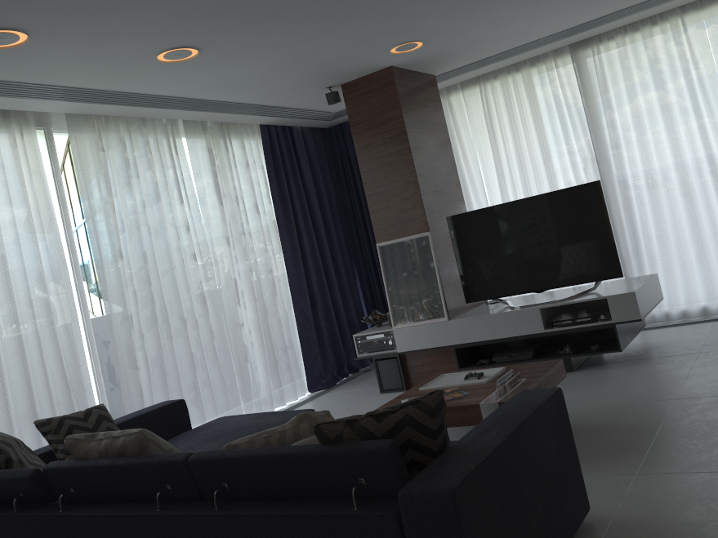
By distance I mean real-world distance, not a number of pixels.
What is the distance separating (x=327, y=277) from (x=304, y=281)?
434 millimetres

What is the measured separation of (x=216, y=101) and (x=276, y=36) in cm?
136

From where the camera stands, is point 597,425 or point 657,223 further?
point 657,223

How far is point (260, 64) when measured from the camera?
4819 mm

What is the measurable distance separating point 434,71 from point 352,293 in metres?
2.56

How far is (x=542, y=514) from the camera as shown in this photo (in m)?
2.37

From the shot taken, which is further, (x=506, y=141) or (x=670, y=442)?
(x=506, y=141)

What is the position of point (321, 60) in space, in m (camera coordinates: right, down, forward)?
(-0.27, -1.48, 5.04)

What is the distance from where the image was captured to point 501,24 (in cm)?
511

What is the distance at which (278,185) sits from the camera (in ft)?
22.6

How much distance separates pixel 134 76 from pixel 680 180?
14.3ft

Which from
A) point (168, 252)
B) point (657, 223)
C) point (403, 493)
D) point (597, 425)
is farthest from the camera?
point (657, 223)

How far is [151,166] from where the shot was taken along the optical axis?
5.56 m

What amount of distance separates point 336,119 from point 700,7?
11.4ft

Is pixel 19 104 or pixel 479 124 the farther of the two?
pixel 479 124

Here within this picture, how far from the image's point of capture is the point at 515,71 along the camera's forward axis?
21.7ft

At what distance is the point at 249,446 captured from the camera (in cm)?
251

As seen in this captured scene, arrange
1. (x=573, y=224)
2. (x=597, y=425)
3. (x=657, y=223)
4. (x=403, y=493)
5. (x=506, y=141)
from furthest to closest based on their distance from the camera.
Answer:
1. (x=506, y=141)
2. (x=657, y=223)
3. (x=573, y=224)
4. (x=597, y=425)
5. (x=403, y=493)

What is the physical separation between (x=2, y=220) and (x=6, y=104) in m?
0.73

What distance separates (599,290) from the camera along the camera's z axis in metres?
5.31

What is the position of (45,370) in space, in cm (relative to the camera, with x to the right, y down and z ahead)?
(-198, 63, 466)

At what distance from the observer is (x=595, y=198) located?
5057mm

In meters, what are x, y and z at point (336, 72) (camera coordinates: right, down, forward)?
(-0.18, -1.51, 5.43)
